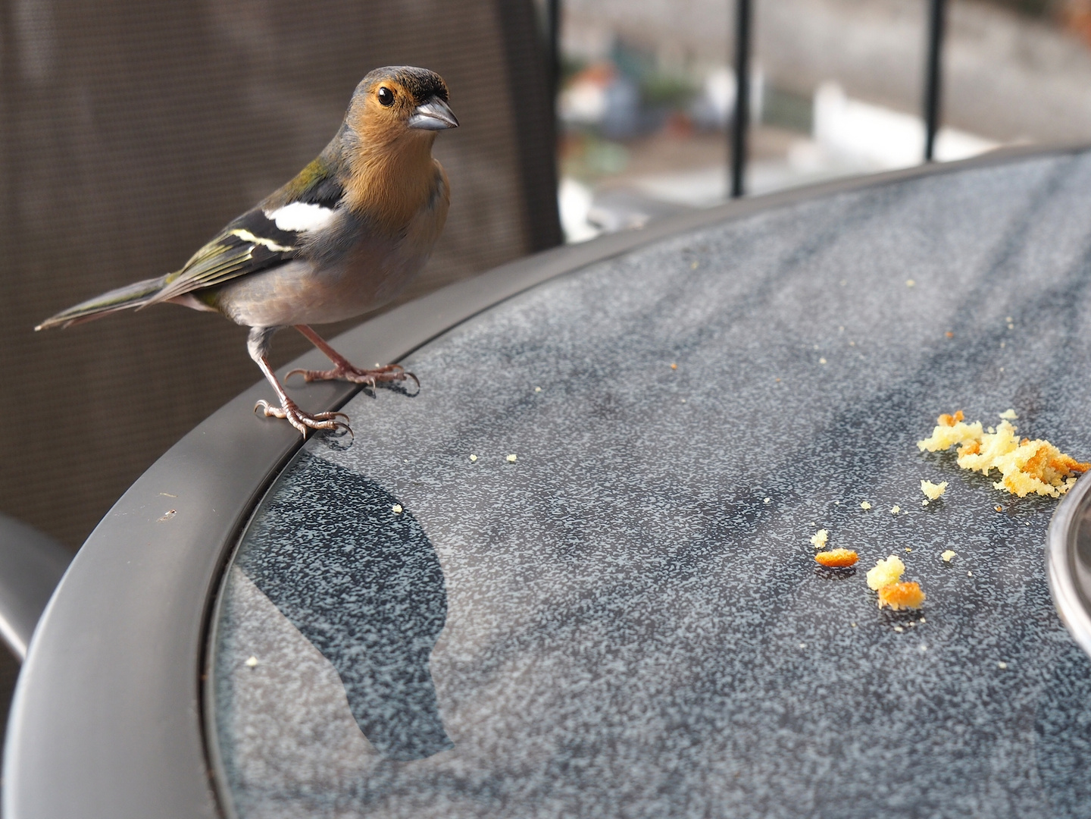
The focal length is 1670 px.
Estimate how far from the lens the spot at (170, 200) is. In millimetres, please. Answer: The spot at (170, 200) sits about 701 mm away.
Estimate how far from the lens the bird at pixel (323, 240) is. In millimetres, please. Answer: The bird at pixel (323, 240) sits about 493 mm away.
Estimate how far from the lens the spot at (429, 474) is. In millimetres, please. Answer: The spot at (429, 474) sits about 480 mm away.
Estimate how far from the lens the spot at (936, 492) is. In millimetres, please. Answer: The spot at (936, 492) sits about 462 mm away.
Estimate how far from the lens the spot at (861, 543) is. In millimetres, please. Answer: The spot at (861, 543) sits about 445 mm away.
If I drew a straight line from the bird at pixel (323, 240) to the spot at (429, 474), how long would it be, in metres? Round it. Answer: ~0.08 m
